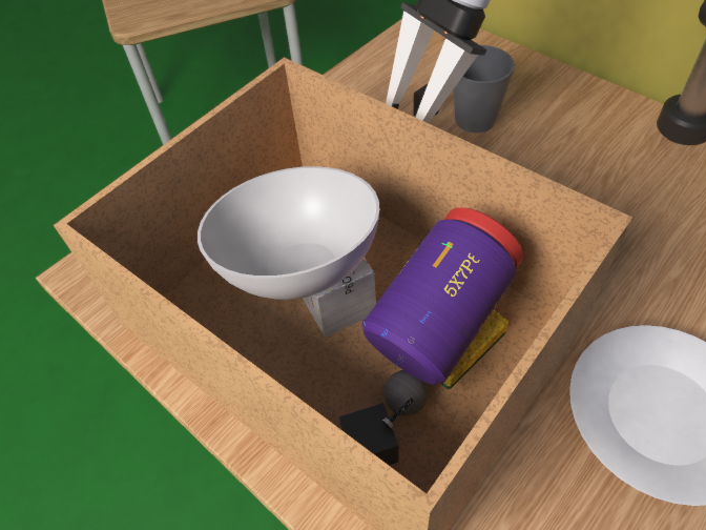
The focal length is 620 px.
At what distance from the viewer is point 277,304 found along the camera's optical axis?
684mm

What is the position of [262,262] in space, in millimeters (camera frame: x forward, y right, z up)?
(612, -90, 3)

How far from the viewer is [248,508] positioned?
1189 millimetres

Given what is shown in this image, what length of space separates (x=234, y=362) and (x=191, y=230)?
27.1 cm

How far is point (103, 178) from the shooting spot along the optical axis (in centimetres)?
177.0

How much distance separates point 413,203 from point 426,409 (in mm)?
229

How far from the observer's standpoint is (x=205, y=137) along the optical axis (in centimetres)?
63.1

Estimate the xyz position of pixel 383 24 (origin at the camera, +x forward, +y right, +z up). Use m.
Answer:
(2.156, 0.109, 0.842)

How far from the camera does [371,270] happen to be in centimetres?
60.8

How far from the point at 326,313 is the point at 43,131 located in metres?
1.650

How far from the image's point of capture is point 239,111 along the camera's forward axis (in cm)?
65.2

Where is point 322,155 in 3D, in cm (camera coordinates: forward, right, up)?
(74.6, -3.7, 13.3)

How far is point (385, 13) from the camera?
7.216 feet

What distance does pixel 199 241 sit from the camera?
55.4cm

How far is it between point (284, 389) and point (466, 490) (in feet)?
0.594

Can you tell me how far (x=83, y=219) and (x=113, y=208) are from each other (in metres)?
0.031

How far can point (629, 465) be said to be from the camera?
1.786 feet

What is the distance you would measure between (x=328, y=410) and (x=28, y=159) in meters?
1.611
